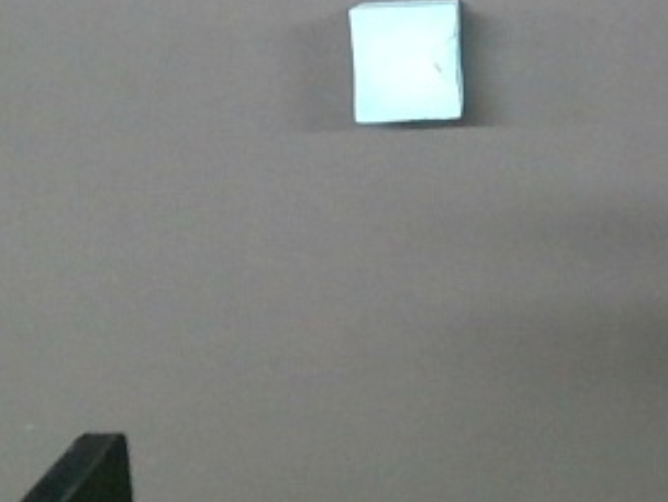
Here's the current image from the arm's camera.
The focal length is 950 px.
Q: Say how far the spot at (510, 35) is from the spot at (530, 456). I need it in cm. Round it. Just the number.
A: 27
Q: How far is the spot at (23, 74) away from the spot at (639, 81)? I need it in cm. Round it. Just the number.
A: 37
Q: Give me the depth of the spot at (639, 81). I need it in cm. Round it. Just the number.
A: 54
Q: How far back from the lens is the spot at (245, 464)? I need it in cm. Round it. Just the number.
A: 65
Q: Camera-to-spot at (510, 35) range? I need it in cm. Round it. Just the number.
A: 54
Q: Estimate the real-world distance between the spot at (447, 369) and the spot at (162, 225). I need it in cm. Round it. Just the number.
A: 20
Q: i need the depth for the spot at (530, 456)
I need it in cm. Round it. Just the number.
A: 62
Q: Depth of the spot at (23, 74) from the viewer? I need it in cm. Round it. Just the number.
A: 60
